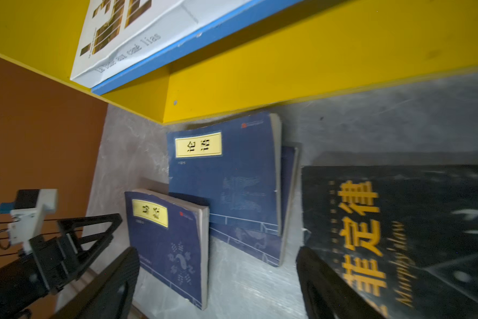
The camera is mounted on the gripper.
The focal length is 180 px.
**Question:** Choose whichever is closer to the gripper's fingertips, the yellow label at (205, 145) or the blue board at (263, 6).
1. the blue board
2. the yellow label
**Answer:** 1.

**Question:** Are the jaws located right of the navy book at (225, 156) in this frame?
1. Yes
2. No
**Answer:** 2.

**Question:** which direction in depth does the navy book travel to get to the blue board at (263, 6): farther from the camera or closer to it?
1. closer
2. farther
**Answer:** 1.

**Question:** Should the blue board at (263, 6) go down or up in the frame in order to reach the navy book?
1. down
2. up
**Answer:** 1.

